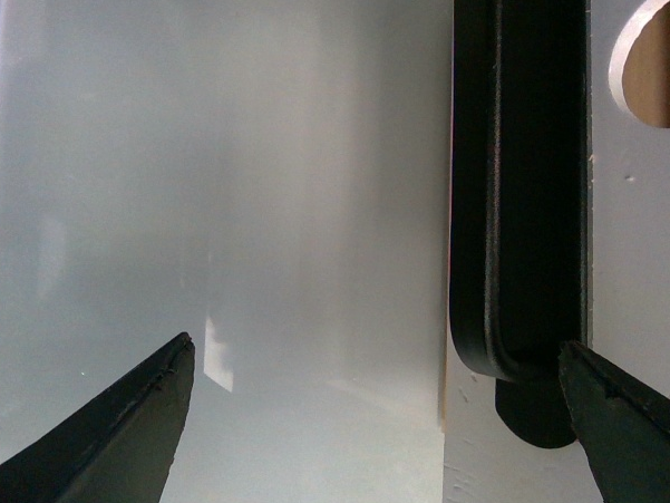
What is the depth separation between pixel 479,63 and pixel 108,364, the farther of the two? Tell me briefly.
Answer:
The additional distance from the camera to pixel 108,364, beyond pixel 479,63, is 9.3 cm.
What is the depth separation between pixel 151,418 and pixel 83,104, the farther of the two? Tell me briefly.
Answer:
The additional distance from the camera to pixel 83,104, beyond pixel 151,418, is 12.4 cm.
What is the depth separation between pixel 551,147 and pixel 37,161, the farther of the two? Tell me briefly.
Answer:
The additional distance from the camera to pixel 37,161, beyond pixel 551,147, is 7.3 cm.
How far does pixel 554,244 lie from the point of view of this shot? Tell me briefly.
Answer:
The camera is separated from pixel 554,244 by 12.0 cm.
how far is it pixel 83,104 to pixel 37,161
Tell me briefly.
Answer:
Pixel 83,104 and pixel 37,161 are 3.3 cm apart.
